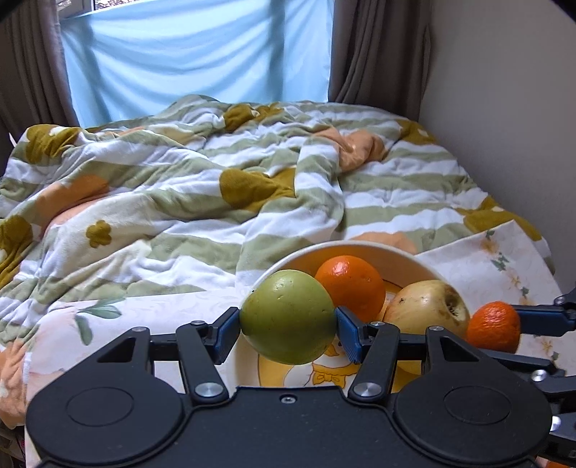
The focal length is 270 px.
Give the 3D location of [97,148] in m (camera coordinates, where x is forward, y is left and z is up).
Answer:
(0.550, 0.513, 0.277)

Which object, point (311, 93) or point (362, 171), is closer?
point (362, 171)

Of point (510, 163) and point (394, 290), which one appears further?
point (510, 163)

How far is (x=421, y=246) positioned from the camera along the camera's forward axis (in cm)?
45.9

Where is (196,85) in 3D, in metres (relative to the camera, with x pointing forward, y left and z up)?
(1.048, 0.440, 0.789)

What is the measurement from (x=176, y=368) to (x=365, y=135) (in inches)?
31.20

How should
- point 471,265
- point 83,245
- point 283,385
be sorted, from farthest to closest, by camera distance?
point 83,245, point 471,265, point 283,385

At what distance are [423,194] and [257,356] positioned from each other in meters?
0.621

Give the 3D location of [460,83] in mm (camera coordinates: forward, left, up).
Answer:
(746, -681, 667)

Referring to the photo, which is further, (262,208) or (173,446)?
(262,208)

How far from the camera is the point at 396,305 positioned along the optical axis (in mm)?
177

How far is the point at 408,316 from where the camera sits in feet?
0.538

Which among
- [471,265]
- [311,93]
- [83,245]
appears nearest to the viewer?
[471,265]

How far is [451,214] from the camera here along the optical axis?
0.515 metres

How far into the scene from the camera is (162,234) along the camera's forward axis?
0.522 meters

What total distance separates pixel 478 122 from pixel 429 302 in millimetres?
987

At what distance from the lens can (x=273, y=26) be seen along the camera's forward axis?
2.966 ft

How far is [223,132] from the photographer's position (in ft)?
2.727

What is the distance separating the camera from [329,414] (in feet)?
0.173

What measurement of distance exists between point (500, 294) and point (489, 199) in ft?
1.593

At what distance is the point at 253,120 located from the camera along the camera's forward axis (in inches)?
32.82

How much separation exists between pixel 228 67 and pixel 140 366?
1332 millimetres

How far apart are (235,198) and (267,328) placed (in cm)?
46.7
